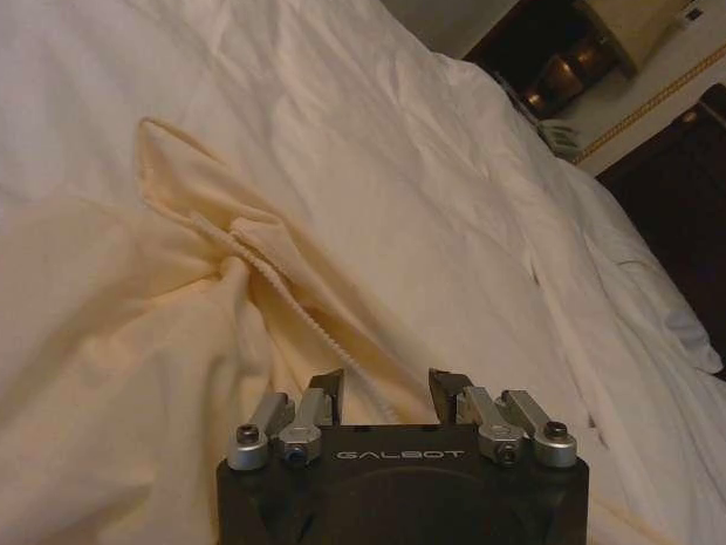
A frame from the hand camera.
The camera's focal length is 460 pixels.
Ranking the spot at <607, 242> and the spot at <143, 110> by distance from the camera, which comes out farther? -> The spot at <607, 242>.
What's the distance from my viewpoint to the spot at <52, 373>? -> Approximately 0.17 m.
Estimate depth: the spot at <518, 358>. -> Approximately 0.57 m.
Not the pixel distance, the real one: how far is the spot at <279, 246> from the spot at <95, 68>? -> Approximately 0.23 m.
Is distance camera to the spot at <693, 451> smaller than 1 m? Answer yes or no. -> Yes.
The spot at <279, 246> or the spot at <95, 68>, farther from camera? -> The spot at <95, 68>.
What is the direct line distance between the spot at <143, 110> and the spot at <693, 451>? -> Approximately 0.81 m.
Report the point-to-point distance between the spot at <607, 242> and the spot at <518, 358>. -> Approximately 1.10 m.
